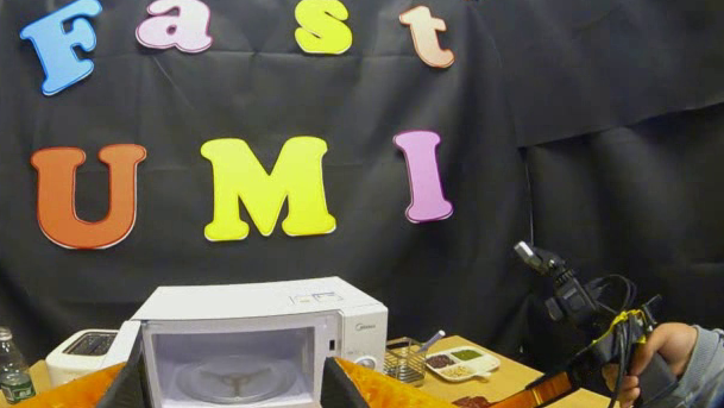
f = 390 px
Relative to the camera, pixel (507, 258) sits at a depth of 1.157 meters.
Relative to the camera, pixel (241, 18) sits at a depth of 0.979 meters.
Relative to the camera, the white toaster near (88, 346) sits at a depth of 0.477 meters.
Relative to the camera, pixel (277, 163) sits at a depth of 0.960 meters.
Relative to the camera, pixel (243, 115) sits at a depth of 0.946 meters.
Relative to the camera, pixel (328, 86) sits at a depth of 1.049 meters.
